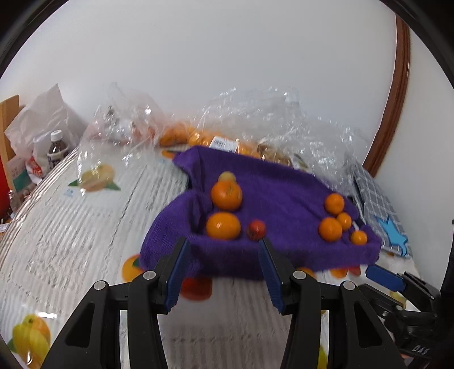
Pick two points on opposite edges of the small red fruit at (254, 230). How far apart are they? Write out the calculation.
Real size ≈ 2.1 cm
Edges: (247, 230), (266, 230)
Apparent size = 266 - 247 = 19 px
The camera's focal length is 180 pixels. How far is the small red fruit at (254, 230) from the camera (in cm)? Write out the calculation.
Depth = focal length · real size / apparent size = 180 · 2.1 / 19 = 19.9 cm
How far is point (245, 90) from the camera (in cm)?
35.1
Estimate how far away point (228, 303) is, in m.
0.14
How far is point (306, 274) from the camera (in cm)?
7.5
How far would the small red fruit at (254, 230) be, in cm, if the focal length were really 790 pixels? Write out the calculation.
Depth = focal length · real size / apparent size = 790 · 2.1 / 19 = 87.3 cm
